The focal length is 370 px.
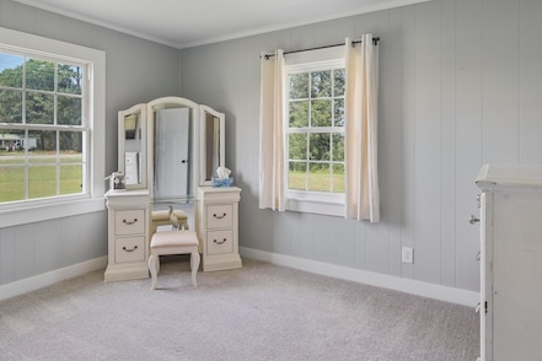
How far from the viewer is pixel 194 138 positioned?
3971 millimetres

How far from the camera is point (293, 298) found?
307 centimetres

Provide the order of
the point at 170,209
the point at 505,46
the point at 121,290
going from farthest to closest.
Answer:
the point at 170,209
the point at 121,290
the point at 505,46

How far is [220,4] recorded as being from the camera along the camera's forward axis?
3099mm

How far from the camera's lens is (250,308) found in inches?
113

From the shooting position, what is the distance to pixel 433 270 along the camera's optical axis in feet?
10.2

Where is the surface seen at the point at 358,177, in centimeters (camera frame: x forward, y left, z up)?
(324, -76, 3)

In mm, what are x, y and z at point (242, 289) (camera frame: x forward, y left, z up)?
(3261, 249, -938)

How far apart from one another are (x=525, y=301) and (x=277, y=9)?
2940 mm

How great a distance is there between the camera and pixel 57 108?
3.28m

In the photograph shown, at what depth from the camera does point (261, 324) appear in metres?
2.64

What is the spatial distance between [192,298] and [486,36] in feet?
10.1

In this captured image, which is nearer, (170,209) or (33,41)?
(33,41)

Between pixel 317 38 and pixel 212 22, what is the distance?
1.07 meters

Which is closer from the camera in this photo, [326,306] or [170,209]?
[326,306]

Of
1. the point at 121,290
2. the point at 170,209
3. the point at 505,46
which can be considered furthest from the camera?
the point at 170,209

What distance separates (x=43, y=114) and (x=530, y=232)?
356 cm

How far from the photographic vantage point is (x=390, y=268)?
3302mm

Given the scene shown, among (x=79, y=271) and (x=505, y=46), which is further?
(x=79, y=271)

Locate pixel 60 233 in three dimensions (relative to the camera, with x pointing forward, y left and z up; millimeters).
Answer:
(3374, 1945, -489)

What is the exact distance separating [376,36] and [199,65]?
83.0 inches

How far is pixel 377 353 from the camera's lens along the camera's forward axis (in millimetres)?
2311

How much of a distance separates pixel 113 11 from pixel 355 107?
2.38 metres
